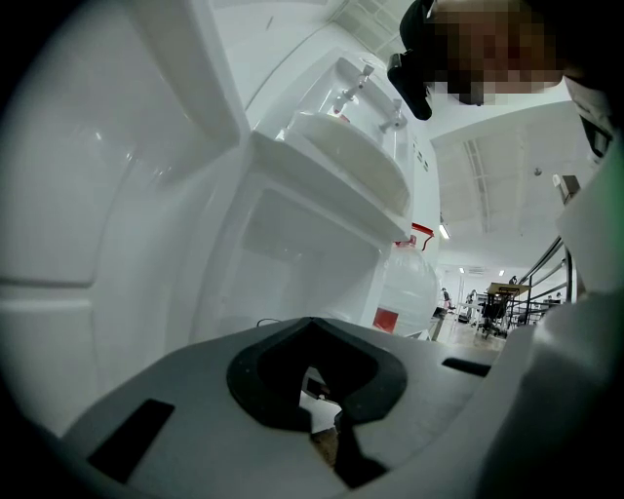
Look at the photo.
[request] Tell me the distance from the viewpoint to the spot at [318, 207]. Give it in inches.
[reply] About 7.7 inches
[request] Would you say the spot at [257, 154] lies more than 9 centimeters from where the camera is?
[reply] Yep
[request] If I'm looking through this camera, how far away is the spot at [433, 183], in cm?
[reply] About 106.2 centimeters
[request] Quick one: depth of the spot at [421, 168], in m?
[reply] About 0.941 meters
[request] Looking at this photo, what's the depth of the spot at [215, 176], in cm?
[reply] About 10.2 centimeters
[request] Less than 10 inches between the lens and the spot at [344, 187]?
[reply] Yep
